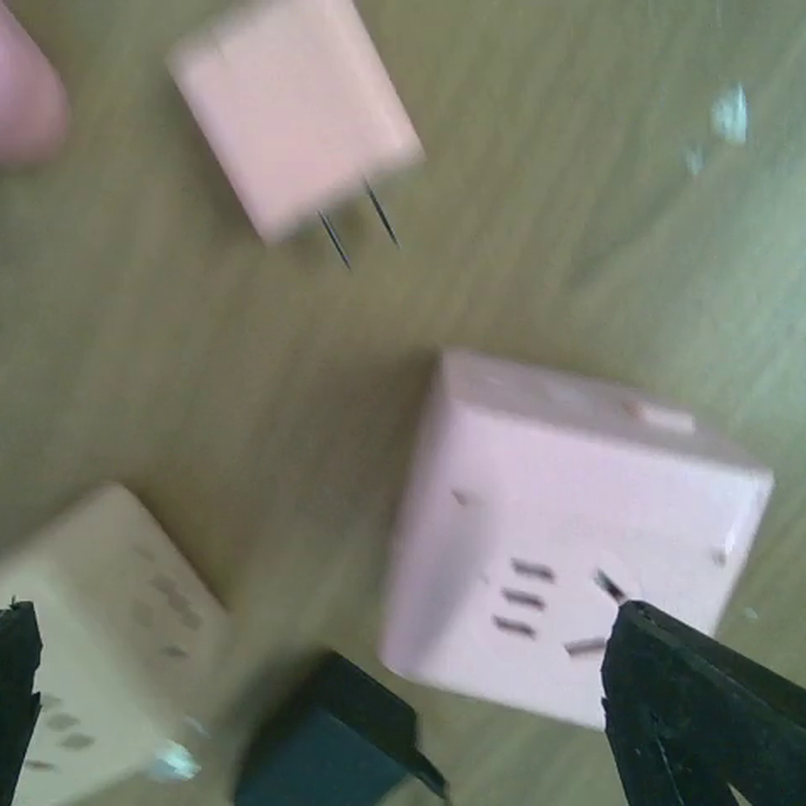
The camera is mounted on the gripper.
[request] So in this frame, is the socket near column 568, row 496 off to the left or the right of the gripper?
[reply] right
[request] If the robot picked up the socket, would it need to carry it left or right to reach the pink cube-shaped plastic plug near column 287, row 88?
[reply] left
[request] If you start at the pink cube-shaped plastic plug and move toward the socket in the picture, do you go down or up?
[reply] down
